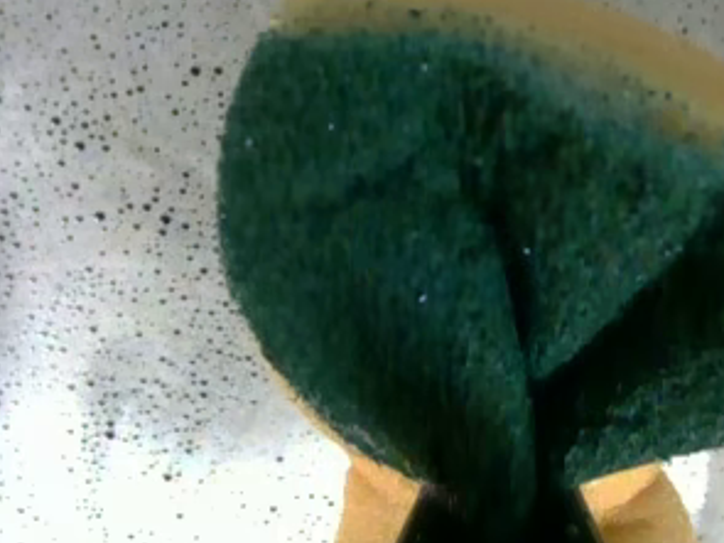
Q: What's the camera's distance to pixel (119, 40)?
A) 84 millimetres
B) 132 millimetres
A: B
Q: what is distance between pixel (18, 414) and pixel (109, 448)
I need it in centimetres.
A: 1.6 centimetres
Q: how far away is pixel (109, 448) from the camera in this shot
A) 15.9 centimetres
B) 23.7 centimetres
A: A
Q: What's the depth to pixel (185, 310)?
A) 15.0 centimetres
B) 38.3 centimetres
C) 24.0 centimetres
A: A
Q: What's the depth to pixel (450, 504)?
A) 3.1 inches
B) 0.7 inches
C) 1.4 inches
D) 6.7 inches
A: A
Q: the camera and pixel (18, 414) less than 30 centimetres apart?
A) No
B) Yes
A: B
